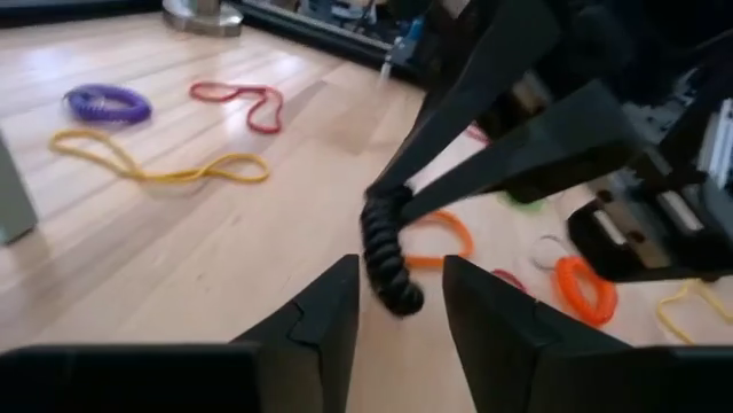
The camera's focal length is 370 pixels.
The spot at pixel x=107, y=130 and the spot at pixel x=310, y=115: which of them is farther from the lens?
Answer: spot at pixel x=310, y=115
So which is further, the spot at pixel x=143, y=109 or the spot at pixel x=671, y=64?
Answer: spot at pixel x=143, y=109
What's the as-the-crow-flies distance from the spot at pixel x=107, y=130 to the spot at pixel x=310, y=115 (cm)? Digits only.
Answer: 16.7
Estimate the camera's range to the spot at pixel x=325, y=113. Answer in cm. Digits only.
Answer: 37.1
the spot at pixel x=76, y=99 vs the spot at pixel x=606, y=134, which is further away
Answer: spot at pixel x=76, y=99
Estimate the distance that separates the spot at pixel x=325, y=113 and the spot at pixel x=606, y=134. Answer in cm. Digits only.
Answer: 29.2
